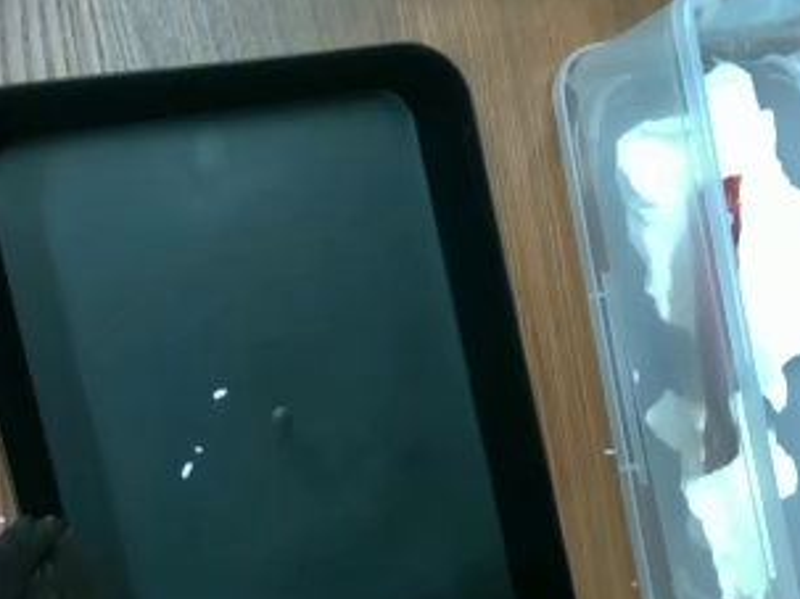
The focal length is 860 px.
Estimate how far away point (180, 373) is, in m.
0.331
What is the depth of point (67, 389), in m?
0.313
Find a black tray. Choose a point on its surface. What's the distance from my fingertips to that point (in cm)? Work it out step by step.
Where the fingertips would meet: at (496, 564), depth ≈ 9.5 cm
Black tray: at (220, 220), depth ≈ 33.9 cm
Ahead = object depth - fingertip depth = 33.9 - 9.5 = 24.4 cm
Right of the fingertips ≈ -11.2 cm
Down from the fingertips ≈ -5.0 cm
Straight-line distance = √(ahead² + right² + down²) = √(24.4² + (-11.2)² + (-5.0)²) = 27.3 cm
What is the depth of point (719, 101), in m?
0.429
